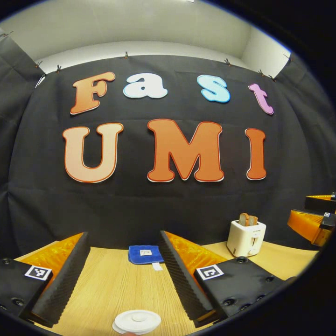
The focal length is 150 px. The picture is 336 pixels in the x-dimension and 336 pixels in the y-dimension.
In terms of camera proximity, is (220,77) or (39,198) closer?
(39,198)

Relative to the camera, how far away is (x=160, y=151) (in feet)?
2.191

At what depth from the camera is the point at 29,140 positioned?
0.516 m

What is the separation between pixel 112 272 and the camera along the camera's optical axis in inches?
15.40

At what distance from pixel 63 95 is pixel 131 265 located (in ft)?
3.439

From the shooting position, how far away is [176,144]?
26.63 inches

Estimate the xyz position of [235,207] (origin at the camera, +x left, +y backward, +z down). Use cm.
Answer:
(-33.1, -63.1, 19.7)

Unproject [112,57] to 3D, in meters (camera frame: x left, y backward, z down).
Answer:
(0.303, -0.719, -0.887)

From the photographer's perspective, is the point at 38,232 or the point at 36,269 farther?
the point at 38,232

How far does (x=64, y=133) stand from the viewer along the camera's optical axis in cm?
58.5

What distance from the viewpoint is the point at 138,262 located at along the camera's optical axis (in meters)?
0.494

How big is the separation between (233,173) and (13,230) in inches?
46.93

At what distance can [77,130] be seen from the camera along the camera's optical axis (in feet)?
1.992

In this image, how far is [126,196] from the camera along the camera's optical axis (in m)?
0.630

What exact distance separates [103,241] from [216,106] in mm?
996

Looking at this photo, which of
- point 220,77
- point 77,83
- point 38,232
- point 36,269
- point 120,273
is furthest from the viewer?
point 220,77

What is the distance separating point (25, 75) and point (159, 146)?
3.310ft
